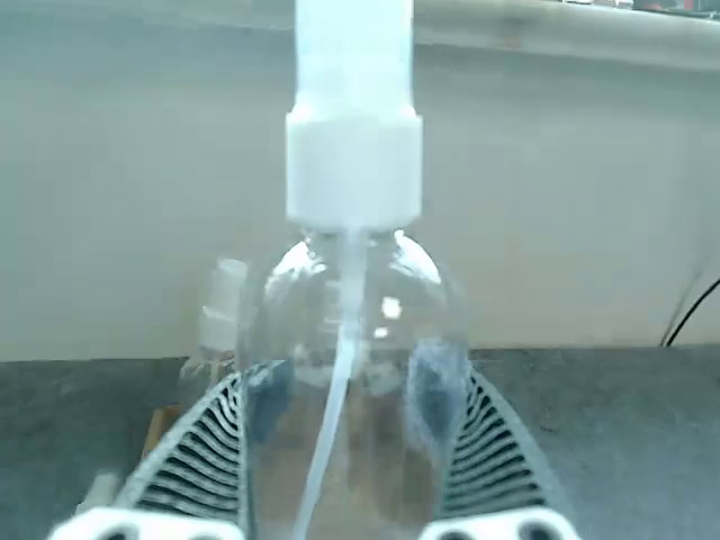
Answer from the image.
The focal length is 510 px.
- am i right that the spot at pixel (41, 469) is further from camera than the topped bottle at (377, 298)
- yes
